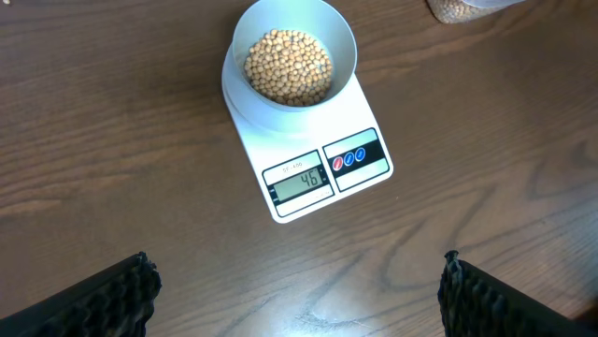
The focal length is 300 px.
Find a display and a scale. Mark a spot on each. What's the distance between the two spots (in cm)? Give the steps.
Display: at (306, 181), depth ≈ 33.8 cm
Scale: at (316, 150), depth ≈ 34.1 cm
Gap across the image ≈ 3.6 cm
Depth gap = 34.1 − 33.8 = 0.3 cm
Straight-line distance = √(gap across the image² + depth gap²) = √(3.6² + 0.3²) = 3.6 cm
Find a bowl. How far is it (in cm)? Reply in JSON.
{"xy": [310, 17], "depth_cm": 31.6}
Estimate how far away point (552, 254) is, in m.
0.389
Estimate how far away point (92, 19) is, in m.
0.348
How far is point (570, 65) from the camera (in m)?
0.439
